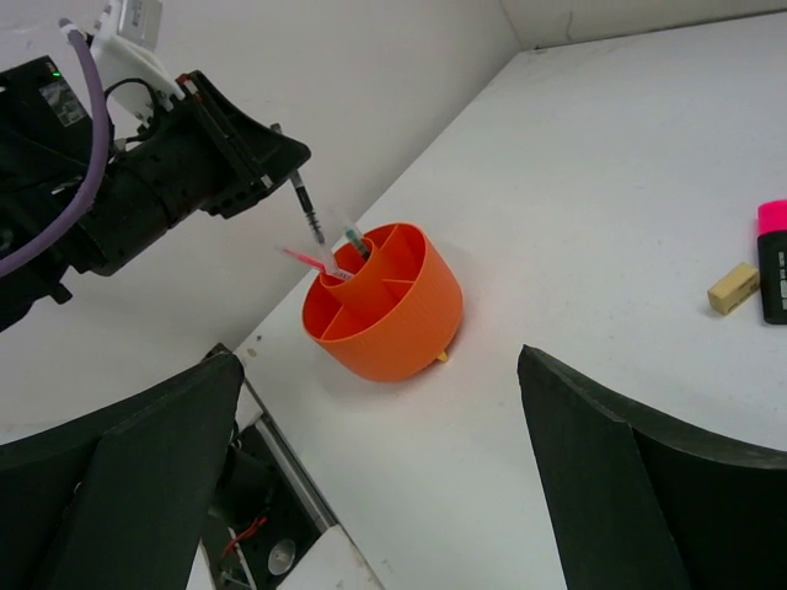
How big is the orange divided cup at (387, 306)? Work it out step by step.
True size ≈ 13.4 cm
Edges: (325, 348), (447, 267)
Apparent size = √((447 - 325)² + (348 - 267)²) = 146 px
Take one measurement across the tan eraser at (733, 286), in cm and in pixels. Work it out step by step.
True size ≈ 2.1 cm
Edges: (725, 277), (744, 300)
Apparent size = √((744 - 725)² + (300 - 277)²) = 30 px
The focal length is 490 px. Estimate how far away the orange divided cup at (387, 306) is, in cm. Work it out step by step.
Distance from the camera = focal length × true size / apparent size = 490 × 13.4 / 146 = 45.0 cm
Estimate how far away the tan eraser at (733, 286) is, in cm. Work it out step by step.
Distance from the camera = focal length × true size / apparent size = 490 × 2.1 / 30 = 34.3 cm
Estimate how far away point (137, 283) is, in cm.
66.6
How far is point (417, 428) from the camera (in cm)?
43.9
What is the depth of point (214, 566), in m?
0.472
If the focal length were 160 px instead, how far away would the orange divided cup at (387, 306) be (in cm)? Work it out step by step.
Distance from the camera = focal length × true size / apparent size = 160 × 13.4 / 146 = 14.7 cm
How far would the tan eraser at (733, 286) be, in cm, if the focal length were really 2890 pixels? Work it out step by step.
Distance from the camera = focal length × true size / apparent size = 2890 × 2.1 / 30 = 202.3 cm
